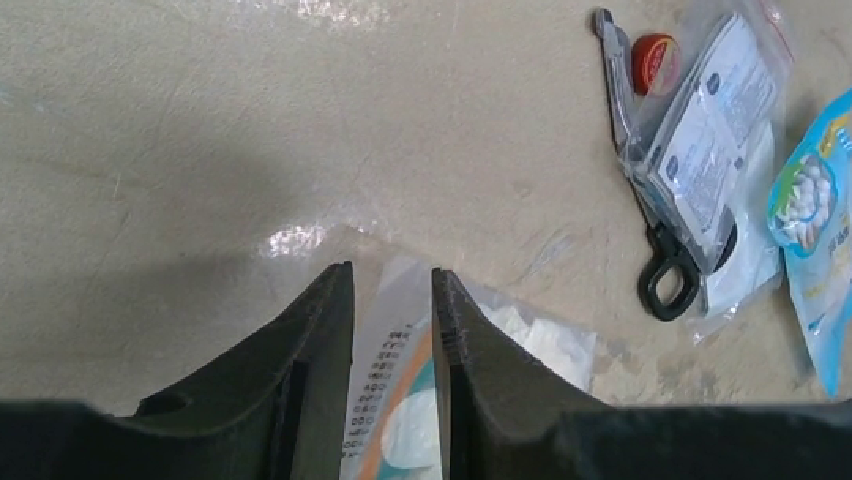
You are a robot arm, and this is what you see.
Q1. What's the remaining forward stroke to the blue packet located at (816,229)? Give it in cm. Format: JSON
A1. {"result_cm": 11.1}

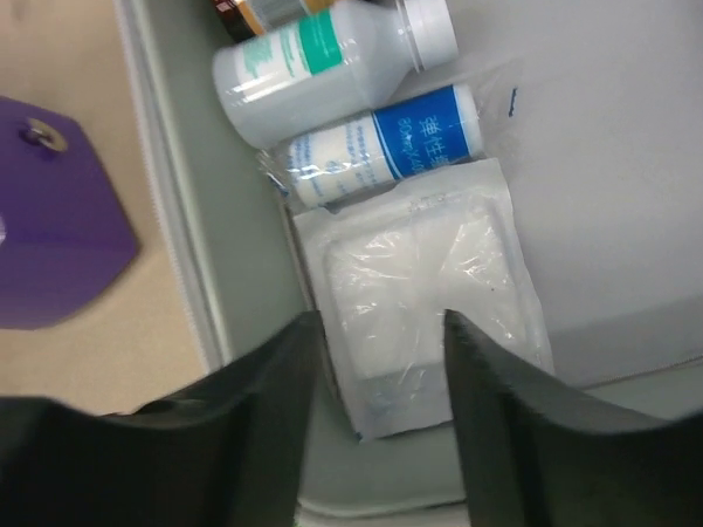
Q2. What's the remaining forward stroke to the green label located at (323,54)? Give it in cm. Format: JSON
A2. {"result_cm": 9.8}

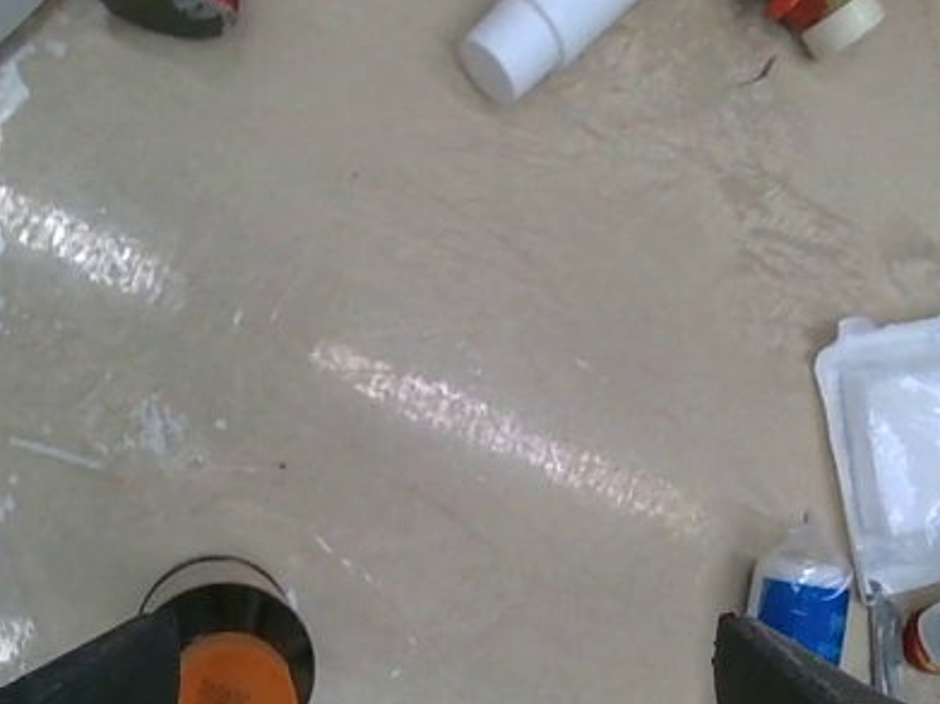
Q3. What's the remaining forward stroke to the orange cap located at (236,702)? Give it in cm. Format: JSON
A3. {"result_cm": 1.3}

